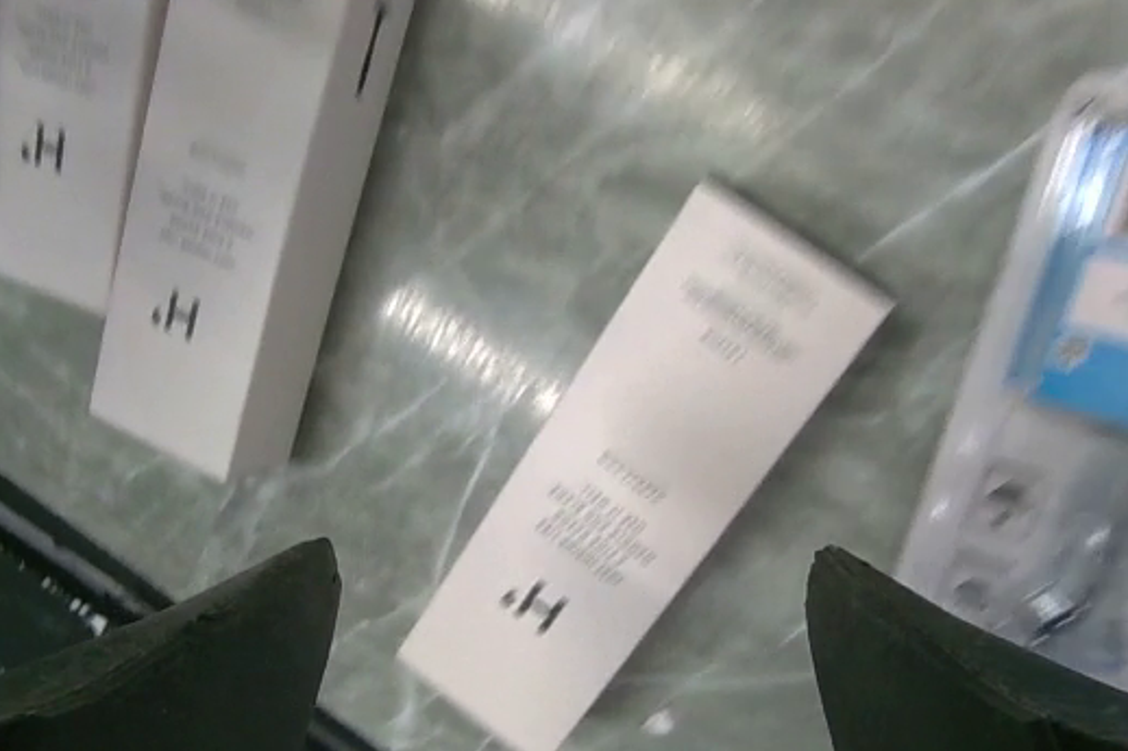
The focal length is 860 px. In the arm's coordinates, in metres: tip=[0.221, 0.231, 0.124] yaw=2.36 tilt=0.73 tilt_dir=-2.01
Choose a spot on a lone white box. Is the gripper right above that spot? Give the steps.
Lone white box: at (645, 475)
Where the gripper would land: (668, 473)
Gap right in the image ≈ -0.006 m
Gap up in the image ≈ -0.001 m
Image right, in the arm's axes = (cos(yaw), sin(yaw)) = (cos(2.36), sin(2.36)) = (-0.710, 0.704)
Image up, in the arm's axes = (-sin(yaw), cos(yaw)) = (-0.704, -0.710)
Move = gap right · image right + gap up · image up = -0.006 · (-0.710, 0.704) + (-0.001) · (-0.704, -0.710) = (0.005, -0.004) m
Goal = tip + move = (0.221, 0.231) + (0.005, -0.004) = (0.226, 0.227) m
Length of the move = √(0.005² + (-0.004)²) = 0.006 m
Lined up (within 0.02 m)? 0.006 < 0.02, so yes
